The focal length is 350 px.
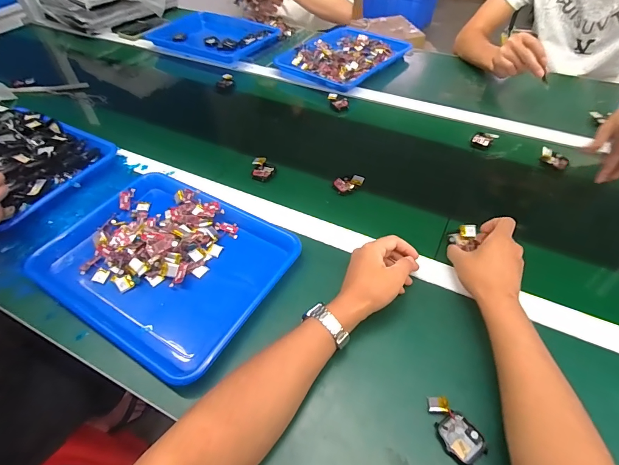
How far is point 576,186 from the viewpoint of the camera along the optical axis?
95.2 centimetres

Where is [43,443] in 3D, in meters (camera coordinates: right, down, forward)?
(-0.444, 0.353, 0.600)

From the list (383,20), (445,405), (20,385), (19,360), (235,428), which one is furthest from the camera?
(383,20)

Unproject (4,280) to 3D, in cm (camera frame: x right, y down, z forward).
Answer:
(-43.8, 6.9, 52.2)

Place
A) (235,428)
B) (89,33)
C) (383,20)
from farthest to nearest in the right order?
(383,20), (89,33), (235,428)

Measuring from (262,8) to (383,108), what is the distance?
56.6 centimetres

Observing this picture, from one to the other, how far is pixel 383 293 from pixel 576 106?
0.90m

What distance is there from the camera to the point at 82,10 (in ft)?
3.40

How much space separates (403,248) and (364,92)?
1.603 ft

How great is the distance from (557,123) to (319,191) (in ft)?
2.59

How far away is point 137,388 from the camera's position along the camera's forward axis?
0.46m

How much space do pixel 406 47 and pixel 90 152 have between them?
2.609 feet

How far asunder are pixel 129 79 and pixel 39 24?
30.8cm

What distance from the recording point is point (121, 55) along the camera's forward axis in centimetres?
117.4

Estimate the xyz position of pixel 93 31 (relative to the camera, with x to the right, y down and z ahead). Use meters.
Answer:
(-0.641, -0.595, 1.087)

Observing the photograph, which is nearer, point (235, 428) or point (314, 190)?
point (235, 428)

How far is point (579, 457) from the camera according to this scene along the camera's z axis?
273mm

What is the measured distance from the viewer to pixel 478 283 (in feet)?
1.39

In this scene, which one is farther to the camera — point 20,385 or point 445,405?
point 20,385

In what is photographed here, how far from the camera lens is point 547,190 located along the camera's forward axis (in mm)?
1022

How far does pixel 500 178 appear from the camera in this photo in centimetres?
111.4

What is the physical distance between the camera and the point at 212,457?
31.0 centimetres
